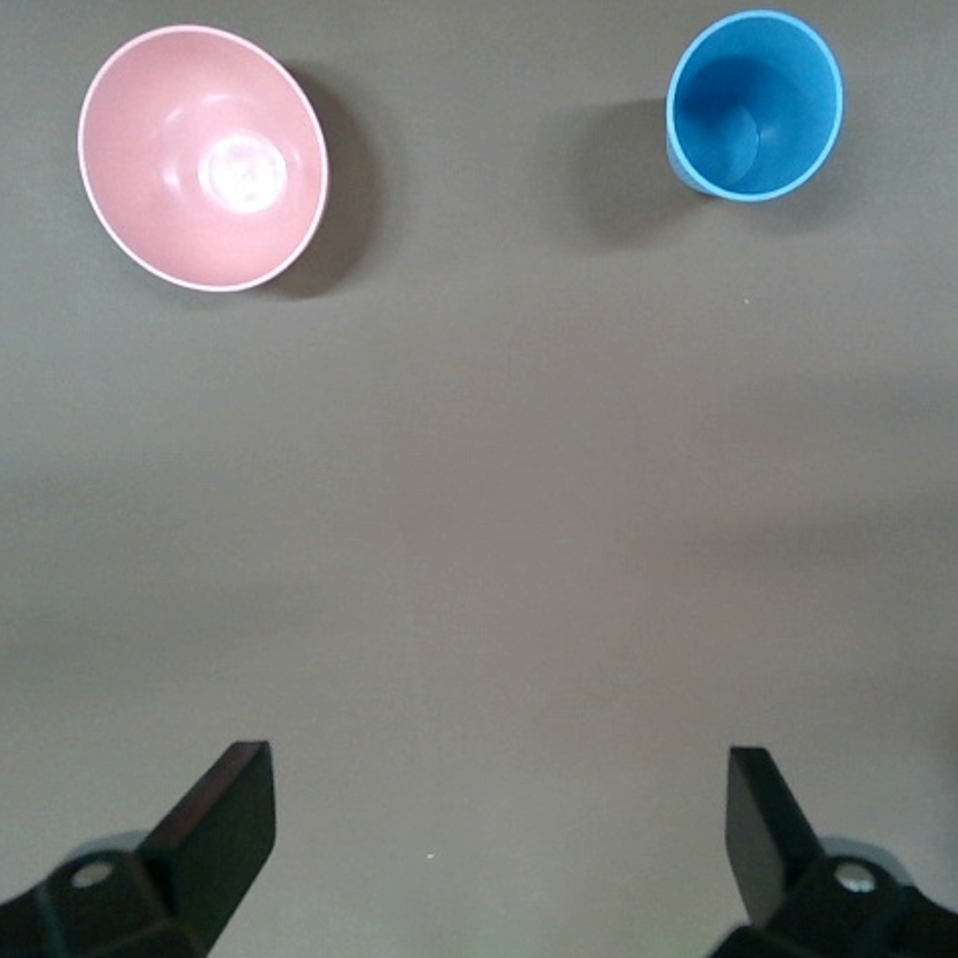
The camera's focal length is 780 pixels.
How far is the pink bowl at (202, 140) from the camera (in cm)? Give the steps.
Physical size ~ 13.3 cm
Opposite edges: (80, 158), (326, 158)
Apparent size = 326 - 80 = 246 px
Depth = focal length * physical size / apparent size = 780 * 13.3 / 246 = 42.2 cm
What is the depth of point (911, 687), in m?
0.563
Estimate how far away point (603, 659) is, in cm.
55.7
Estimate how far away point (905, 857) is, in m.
0.604
